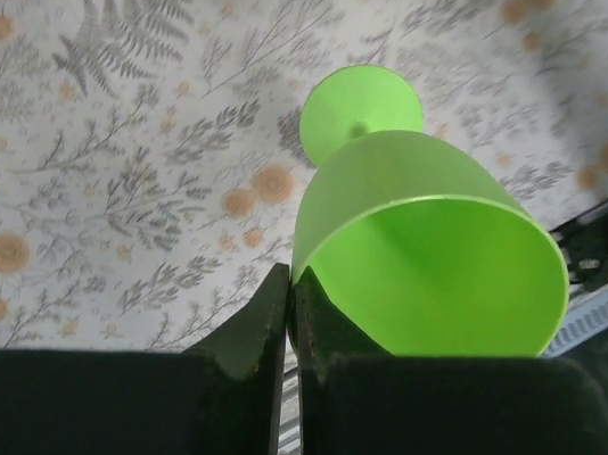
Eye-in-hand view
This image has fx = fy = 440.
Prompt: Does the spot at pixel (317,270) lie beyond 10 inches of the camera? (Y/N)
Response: N.

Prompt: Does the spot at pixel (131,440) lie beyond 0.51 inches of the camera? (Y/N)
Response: Y.

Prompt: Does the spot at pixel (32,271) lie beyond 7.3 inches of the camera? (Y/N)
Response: Y.

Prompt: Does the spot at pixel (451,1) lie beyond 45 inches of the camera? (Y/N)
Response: N.

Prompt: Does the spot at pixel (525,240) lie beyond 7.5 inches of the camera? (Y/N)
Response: N.

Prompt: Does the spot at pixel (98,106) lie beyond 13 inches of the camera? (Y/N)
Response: Y.

